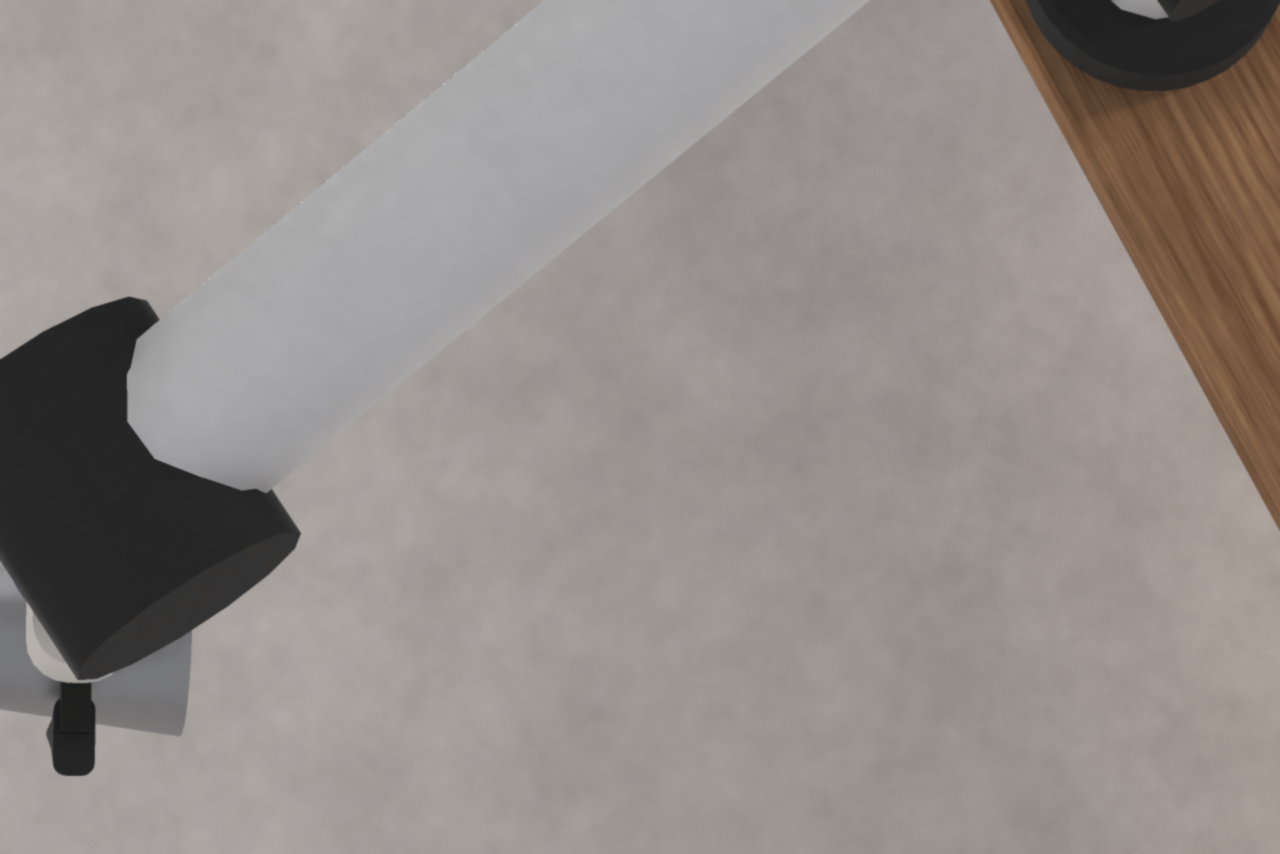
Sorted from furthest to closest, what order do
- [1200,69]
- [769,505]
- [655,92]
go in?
[769,505] → [1200,69] → [655,92]

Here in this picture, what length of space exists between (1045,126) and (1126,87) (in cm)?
74.0

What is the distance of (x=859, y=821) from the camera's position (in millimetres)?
2412

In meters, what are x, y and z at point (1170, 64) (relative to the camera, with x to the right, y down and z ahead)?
(0.218, -0.149, 1.710)

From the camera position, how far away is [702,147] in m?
2.478

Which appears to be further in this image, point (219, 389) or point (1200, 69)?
point (1200, 69)

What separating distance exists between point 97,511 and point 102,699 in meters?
0.294

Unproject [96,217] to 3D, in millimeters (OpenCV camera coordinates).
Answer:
(-323, -124, 2477)

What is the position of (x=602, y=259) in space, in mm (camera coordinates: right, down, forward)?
(-22, -99, 2468)

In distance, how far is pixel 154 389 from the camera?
129.9 cm

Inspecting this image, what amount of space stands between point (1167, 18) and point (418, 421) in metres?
0.835

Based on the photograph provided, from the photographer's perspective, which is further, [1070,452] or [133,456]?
[1070,452]

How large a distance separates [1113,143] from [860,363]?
2.371 feet

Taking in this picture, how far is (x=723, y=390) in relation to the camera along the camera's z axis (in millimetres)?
2454

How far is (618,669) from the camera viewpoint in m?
2.428

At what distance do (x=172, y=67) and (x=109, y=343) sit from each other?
120.3 centimetres

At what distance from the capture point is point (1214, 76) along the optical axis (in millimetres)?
1740

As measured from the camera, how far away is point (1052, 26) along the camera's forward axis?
67.73 inches

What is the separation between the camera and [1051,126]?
247.6 cm

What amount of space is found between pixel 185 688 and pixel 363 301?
0.329 metres

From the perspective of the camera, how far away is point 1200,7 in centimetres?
162.3

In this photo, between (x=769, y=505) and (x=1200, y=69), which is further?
(x=769, y=505)

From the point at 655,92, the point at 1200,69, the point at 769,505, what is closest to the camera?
the point at 655,92
